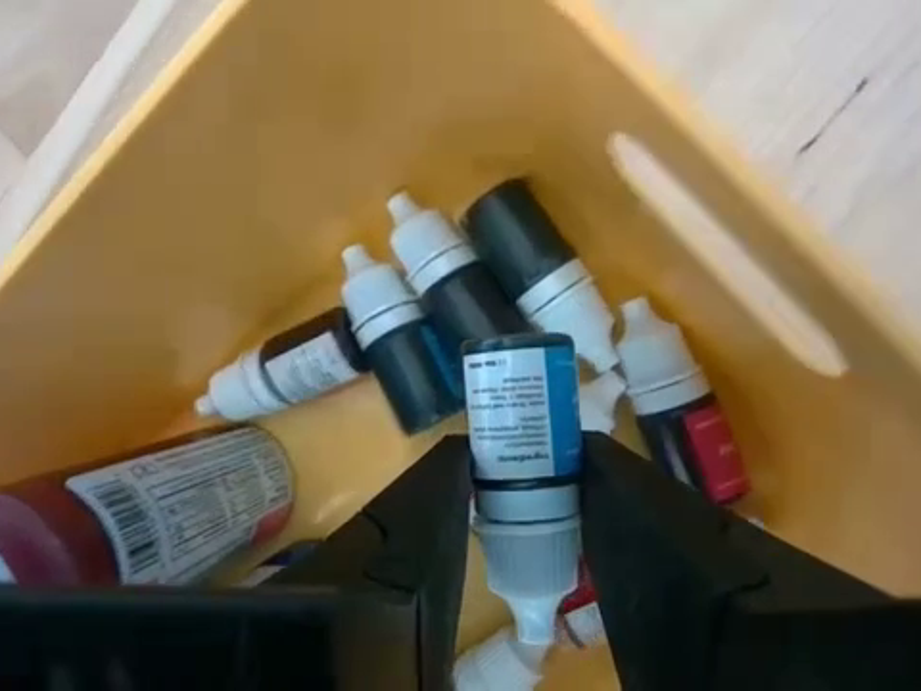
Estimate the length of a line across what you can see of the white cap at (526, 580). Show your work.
Real size ~ 1.4 cm
Edges: (488, 580), (576, 580)
Size in the image = 576 - 488 = 88 px
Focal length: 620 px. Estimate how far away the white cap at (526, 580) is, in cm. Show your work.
Distance from the camera = focal length * real size / size in the image = 620 * 1.4 / 88 = 9.9 cm
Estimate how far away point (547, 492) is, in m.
0.10
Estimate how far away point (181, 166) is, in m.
0.11
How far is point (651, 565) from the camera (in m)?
0.07
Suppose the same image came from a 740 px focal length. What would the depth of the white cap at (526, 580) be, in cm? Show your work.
Distance from the camera = focal length * real size / size in the image = 740 * 1.4 / 88 = 11.8 cm
